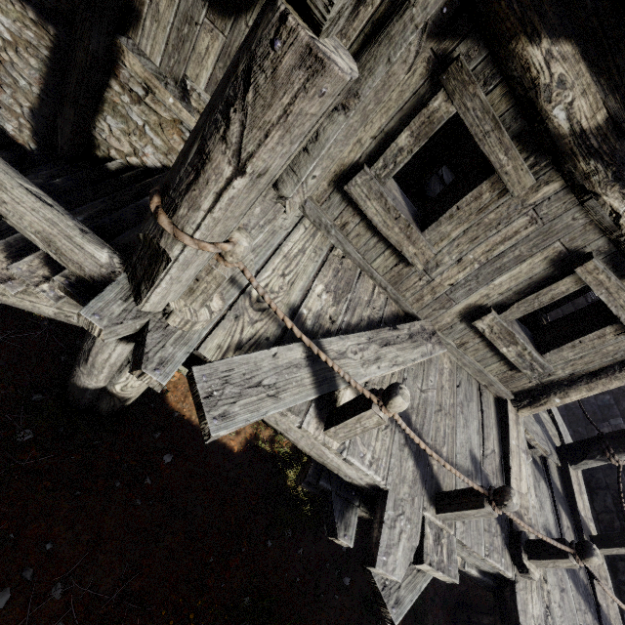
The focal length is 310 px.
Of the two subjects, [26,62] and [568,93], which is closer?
[568,93]

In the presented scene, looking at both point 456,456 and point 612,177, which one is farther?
point 456,456

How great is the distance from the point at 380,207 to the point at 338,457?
2637mm

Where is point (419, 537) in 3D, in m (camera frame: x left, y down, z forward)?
(-0.97, 2.03, 2.82)

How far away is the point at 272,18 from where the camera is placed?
3.65 feet

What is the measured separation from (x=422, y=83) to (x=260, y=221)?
1972mm

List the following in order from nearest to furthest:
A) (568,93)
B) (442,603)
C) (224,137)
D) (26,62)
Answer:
(224,137), (568,93), (26,62), (442,603)

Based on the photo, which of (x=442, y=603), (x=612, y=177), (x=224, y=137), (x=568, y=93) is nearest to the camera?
(x=224, y=137)

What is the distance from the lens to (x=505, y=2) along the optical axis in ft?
7.70

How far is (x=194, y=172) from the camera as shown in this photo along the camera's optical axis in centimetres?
147

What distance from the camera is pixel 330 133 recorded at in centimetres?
312

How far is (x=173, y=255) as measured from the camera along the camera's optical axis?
175 centimetres

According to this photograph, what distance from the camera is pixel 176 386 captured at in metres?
4.41

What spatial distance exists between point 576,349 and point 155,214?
16.1 feet

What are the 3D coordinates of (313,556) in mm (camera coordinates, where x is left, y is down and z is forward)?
(-21, 3490, 4477)

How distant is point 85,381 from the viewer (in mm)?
2928

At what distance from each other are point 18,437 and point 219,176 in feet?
12.0

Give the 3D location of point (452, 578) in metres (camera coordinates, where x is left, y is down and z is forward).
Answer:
(-1.26, 2.40, 2.82)

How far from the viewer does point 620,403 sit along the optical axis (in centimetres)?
1020

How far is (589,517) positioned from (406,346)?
15.9 ft

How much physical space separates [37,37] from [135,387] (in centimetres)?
394

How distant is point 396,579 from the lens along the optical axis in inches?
98.1
